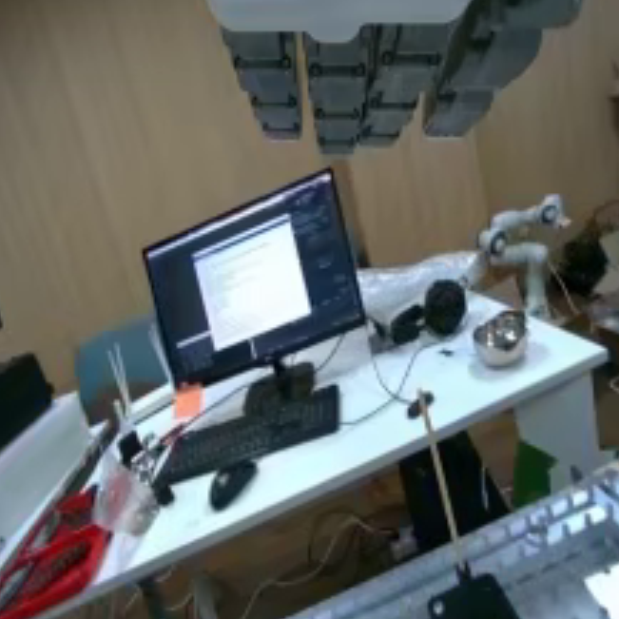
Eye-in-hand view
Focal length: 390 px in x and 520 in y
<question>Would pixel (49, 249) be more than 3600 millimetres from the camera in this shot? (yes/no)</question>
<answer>No</answer>
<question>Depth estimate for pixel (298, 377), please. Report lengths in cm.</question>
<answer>Approximately 109.6 centimetres</answer>
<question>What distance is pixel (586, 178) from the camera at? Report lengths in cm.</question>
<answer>Approximately 280.9 centimetres</answer>
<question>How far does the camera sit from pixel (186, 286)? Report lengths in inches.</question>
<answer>Approximately 42.1 inches</answer>
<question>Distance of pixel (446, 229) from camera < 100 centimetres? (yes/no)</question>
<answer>No</answer>
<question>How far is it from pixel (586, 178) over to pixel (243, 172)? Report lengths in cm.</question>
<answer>Approximately 247.2 centimetres</answer>
